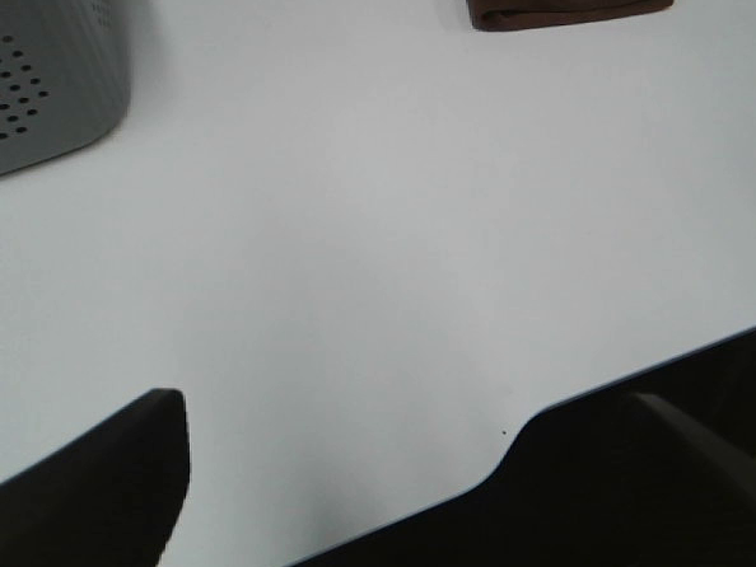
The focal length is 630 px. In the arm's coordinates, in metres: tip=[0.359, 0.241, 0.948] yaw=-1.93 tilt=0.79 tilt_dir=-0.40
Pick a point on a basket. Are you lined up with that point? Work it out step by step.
Basket: at (56, 85)
Spot straight below the gripper: (374, 510)
Offset right in the picture ≈ -0.182 m
Offset up in the picture ≈ 0.216 m
Picture right, in the arm's axes = (cos(yaw), sin(yaw)) = (cos(-1.93), sin(-1.93)) = (-0.352, -0.936)
Picture up, in the arm's axes = (-sin(yaw), cos(yaw)) = (0.936, -0.352)
Move = offset right × picture right + offset up × picture up = -0.182 × (-0.352, -0.936) + 0.216 × (0.936, -0.352) = (0.266, 0.094) m
New position = tip + move = (0.359, 0.241) + (0.266, 0.094) = (0.625, 0.335) m
Distance to move = √(0.266² + 0.094²) = 0.282 m
Lined up (within 0.02 m)? 0.282 ≥ 0.02, so no
